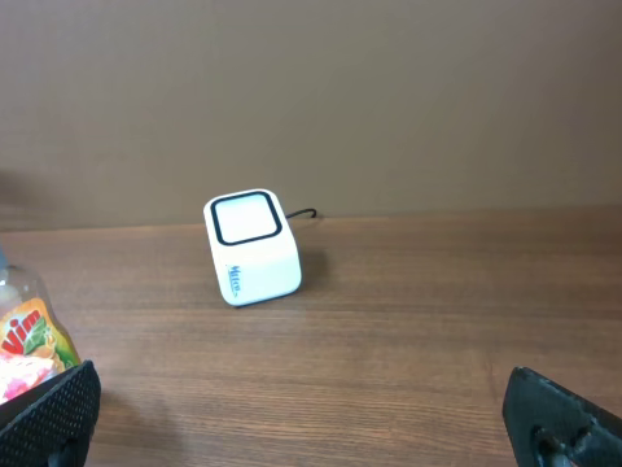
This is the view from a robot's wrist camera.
Input: When swapping the bottle located at (4, 319) and the white scanner, which object travels toward the right of the frame: the white scanner or the bottle located at (4, 319)?
Output: The bottle
Input: If the bottle located at (4, 319) were pushed directly away from the white scanner, would it move to the left or right in the image?
Output: Left
Input: If a second camera were placed far out along the first camera's view direction, facing back at it, which object would it see as more distant, the bottle located at (4, 319) or the white scanner?
Output: The bottle
Input: Towing the white scanner and the bottle located at (4, 319) away from the lens together, is the bottle located at (4, 319) the trailing one?
Output: Yes
Input: Compared with the white scanner, does the bottle located at (4, 319) have more room between it and the photo's top edge?
Output: Yes
